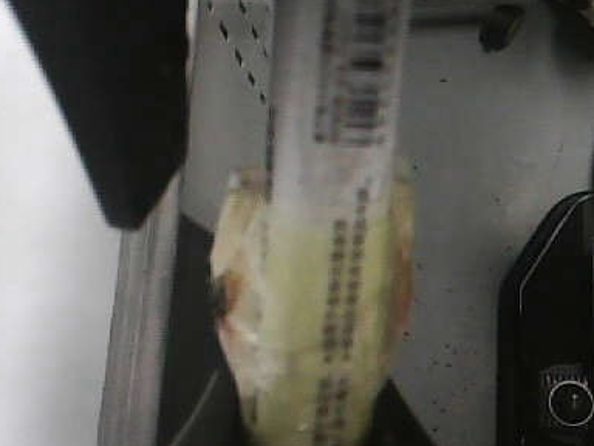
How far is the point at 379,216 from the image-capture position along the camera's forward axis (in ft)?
0.27

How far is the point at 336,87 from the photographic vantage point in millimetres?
76

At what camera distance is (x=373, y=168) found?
8.0cm

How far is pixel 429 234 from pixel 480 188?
0.10m

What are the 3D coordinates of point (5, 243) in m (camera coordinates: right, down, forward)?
(-0.090, 0.006, 0.238)

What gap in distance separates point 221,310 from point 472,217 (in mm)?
991

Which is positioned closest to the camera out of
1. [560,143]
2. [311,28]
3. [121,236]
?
[311,28]

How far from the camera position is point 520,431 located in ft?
2.84

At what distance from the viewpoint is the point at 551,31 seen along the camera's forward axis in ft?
3.64

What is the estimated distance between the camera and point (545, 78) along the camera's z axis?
109.3 centimetres

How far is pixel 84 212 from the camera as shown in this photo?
0.840ft

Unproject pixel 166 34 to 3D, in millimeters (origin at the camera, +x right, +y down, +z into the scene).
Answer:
(-16, -22, 91)

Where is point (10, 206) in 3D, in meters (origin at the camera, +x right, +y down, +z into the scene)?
(-0.089, -0.005, 0.240)

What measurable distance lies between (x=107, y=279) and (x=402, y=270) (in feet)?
0.61

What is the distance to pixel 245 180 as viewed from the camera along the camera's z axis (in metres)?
0.09

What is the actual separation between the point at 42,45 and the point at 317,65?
0.03m

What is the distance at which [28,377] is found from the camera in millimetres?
238

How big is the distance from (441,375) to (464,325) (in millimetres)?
72

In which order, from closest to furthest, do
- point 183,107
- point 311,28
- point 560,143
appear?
point 311,28
point 183,107
point 560,143

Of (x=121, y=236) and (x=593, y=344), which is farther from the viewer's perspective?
(x=593, y=344)

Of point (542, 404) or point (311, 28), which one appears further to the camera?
point (542, 404)

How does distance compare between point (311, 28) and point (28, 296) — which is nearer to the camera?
point (311, 28)

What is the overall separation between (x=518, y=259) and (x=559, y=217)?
0.271 feet
